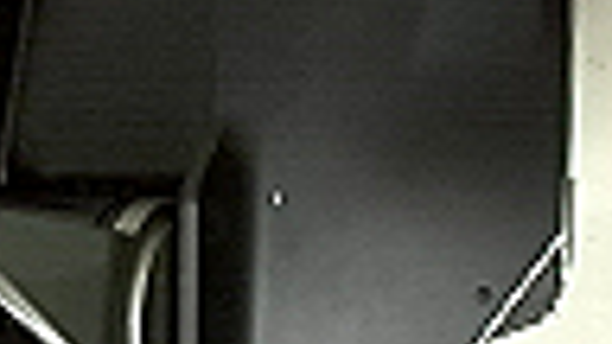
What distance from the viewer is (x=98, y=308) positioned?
0.293 metres

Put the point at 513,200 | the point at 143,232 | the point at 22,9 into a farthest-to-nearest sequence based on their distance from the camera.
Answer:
the point at 22,9
the point at 513,200
the point at 143,232

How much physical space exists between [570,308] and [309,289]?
1.210 ft

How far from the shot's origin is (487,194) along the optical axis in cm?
36.5

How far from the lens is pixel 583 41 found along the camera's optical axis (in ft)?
1.968

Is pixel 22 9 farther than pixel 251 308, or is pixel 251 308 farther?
pixel 22 9

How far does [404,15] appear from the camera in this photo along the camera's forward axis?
0.376m

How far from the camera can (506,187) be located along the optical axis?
1.192 ft

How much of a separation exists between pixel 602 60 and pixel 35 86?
538 millimetres

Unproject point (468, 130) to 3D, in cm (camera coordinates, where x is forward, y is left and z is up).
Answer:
(36.8, -10.2, 2.6)

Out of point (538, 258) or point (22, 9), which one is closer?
point (538, 258)

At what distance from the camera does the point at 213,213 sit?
1.222 feet

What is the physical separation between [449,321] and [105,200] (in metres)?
0.225

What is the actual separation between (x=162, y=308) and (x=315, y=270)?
0.101 metres

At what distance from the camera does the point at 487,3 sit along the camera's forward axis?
1.204 ft

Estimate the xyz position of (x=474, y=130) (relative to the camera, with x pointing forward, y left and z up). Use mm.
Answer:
(368, -106, 26)

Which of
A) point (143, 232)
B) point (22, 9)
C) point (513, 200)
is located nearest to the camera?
point (143, 232)

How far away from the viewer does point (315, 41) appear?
1.258 ft

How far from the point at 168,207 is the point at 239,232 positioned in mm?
56

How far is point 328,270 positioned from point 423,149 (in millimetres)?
99

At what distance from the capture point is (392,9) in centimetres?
37.7

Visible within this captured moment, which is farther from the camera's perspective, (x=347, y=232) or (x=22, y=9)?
(x=22, y=9)

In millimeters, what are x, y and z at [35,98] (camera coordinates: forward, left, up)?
(460, 221, 60)
